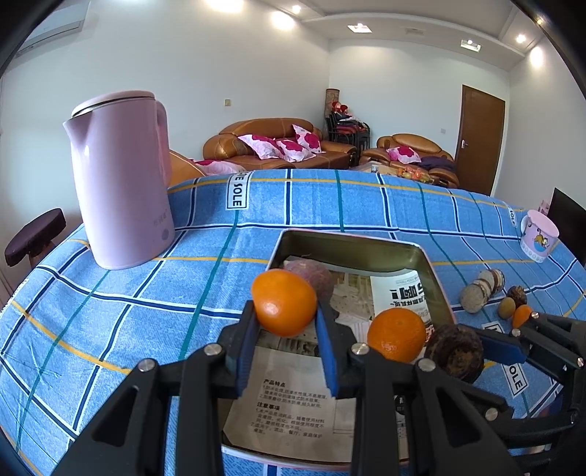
est. distance pixel 354,177 to pixel 309,124 (m) = 3.3
est. distance pixel 397,97 to pixel 126,288 (m) = 4.5
est. distance pixel 414,137 to pixel 198,109 (m) = 3.3
pixel 212,125 depth value (m) = 2.1
